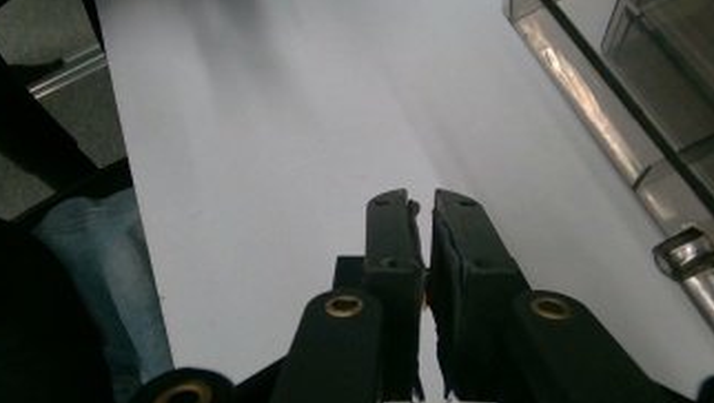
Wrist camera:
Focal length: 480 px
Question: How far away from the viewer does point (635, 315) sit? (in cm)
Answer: It's 19.0 cm away.

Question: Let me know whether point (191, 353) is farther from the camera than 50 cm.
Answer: No

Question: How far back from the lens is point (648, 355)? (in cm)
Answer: The camera is 18.5 cm from point (648, 355).

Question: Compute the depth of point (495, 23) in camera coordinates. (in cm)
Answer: About 25.3 cm from the camera.

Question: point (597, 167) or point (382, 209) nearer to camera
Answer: Point (382, 209) is closer.

